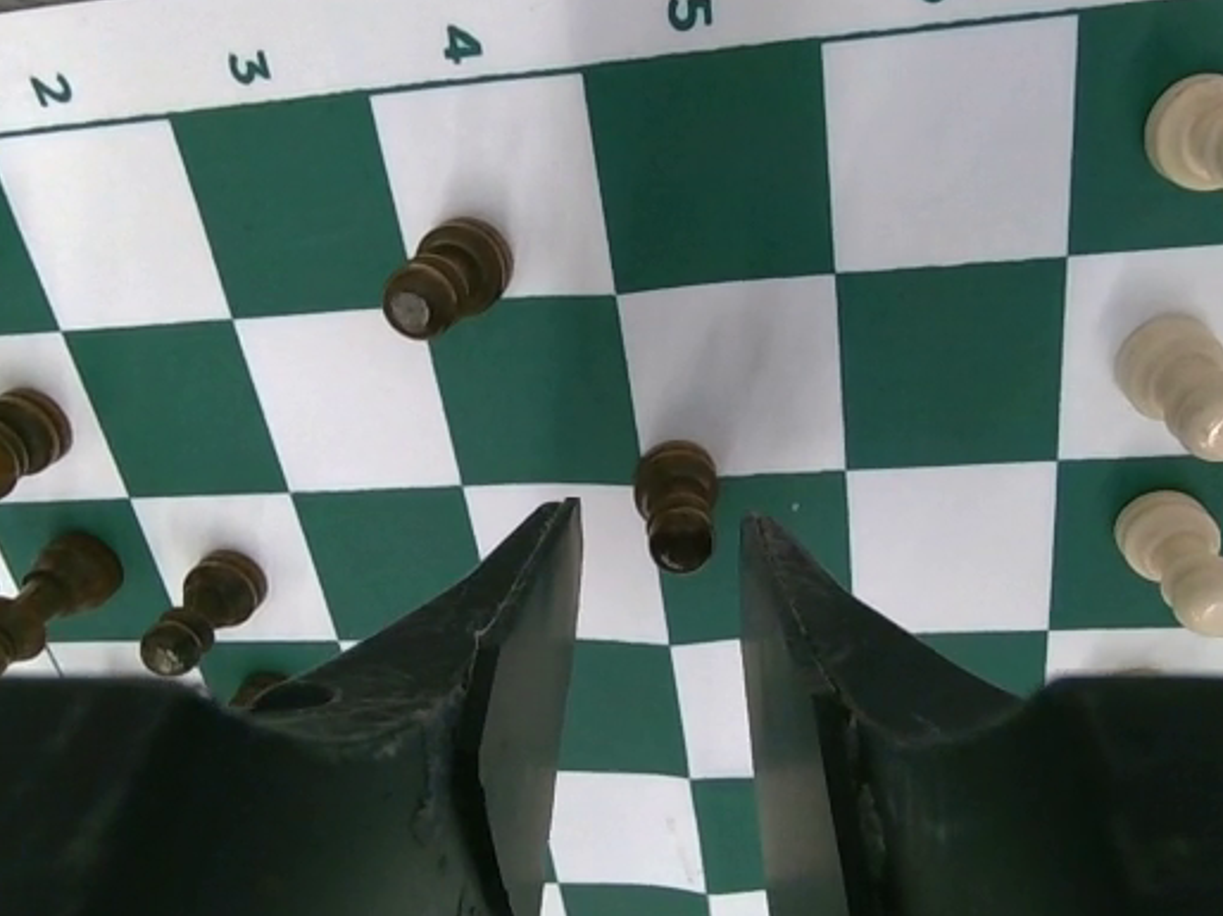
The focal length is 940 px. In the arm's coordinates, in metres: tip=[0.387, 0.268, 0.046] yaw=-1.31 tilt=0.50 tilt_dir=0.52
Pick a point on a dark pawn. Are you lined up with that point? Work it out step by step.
Dark pawn: pixel (674, 505)
Going straight down, the gripper lands at: (656, 527)
Error right in the picture ≈ 0.001 m
Error up in the picture ≈ 0.002 m
Picture right, in the arm's axes = (cos(yaw), sin(yaw)) = (cos(-1.31), sin(-1.31)) = (0.258, -0.966)
Picture up, in the arm's axes = (-sin(yaw), cos(yaw)) = (0.966, 0.258)
Move = error right · picture right + error up · picture up = 0.001 · (0.258, -0.966) + 0.002 · (0.966, 0.258) = (0.002, 0.000) m
Target = tip + move = (0.387, 0.268) + (0.002, 0.000) = (0.389, 0.268) m
Distance to move = √(0.002² + 0.000²) = 0.002 m
Lined up (within 0.02 m)? 0.002 < 0.02, so yes
